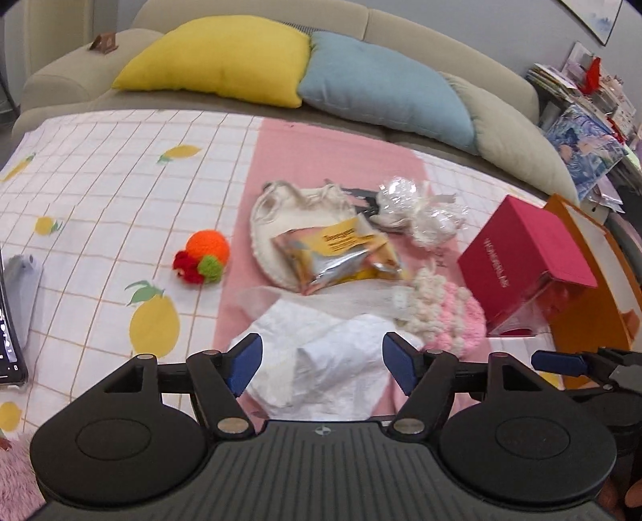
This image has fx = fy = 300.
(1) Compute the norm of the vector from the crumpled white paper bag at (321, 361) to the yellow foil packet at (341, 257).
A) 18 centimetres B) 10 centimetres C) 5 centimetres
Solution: B)
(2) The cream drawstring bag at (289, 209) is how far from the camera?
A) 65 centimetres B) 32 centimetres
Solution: B)
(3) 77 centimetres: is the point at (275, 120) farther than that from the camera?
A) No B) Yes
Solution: A)
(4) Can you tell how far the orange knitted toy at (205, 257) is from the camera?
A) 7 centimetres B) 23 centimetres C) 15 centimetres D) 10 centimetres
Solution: B)
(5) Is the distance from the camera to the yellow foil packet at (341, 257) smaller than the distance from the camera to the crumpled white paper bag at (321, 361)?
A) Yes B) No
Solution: B)
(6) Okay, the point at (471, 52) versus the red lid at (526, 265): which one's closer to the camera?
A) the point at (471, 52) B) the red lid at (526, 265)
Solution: B)
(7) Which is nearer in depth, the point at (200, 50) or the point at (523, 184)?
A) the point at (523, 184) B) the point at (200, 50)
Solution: B)
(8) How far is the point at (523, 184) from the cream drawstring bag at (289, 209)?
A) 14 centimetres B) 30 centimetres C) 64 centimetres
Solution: C)
